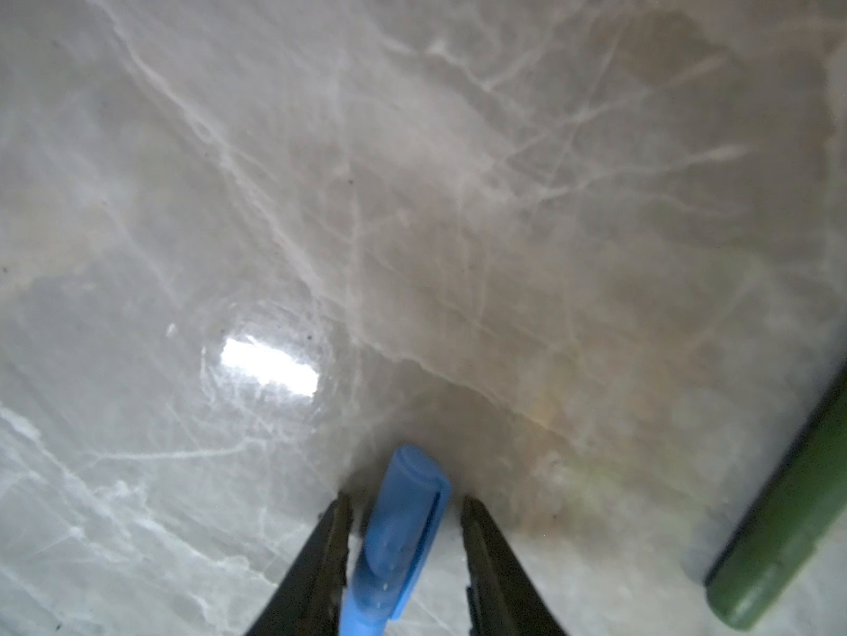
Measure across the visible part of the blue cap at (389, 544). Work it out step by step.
True span ≈ 1.7 cm
Edges: (365, 536), (427, 557)
Apparent span = √((427 − 365)² + (557 − 536)²) = 65 px
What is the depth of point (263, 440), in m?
0.091
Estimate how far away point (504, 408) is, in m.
0.086
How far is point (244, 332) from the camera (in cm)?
8.2
